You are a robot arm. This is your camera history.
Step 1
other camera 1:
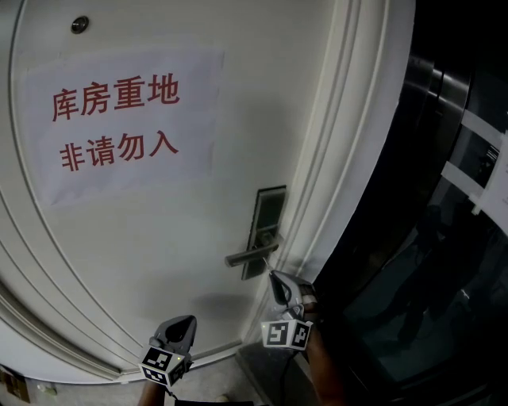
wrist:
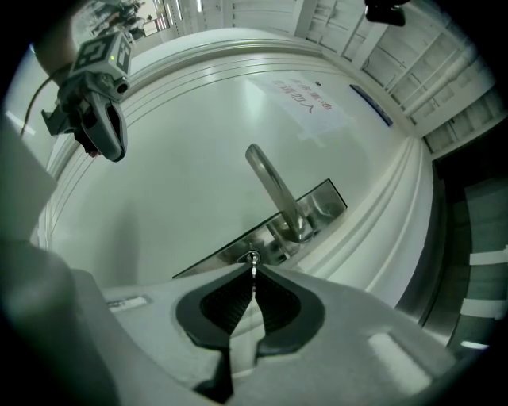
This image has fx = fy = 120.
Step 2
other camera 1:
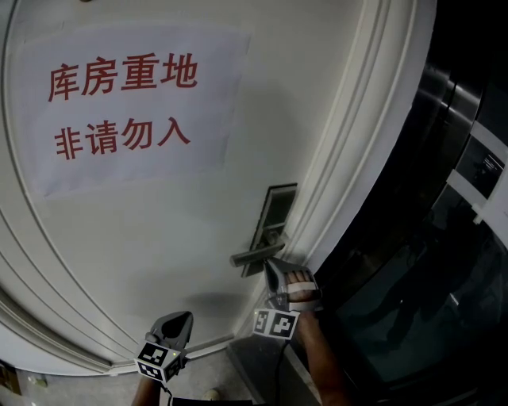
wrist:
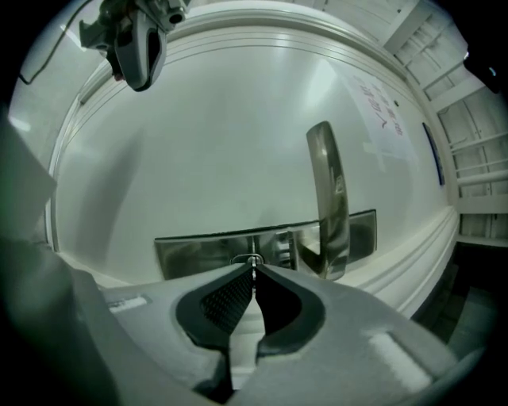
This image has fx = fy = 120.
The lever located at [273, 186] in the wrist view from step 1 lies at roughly 13.1 cm from the camera.
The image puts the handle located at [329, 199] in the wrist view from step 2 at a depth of 8.0 cm.
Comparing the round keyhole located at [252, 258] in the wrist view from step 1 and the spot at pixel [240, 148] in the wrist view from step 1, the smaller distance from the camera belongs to the round keyhole located at [252, 258] in the wrist view from step 1.
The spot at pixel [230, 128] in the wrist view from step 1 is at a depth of 22.3 cm.
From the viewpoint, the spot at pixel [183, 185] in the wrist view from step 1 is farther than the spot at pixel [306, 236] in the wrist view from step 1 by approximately 6.5 cm.
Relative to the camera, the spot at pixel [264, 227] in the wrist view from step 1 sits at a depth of 18.1 cm.
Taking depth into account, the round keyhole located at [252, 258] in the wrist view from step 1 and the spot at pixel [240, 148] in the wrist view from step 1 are 19.0 cm apart.
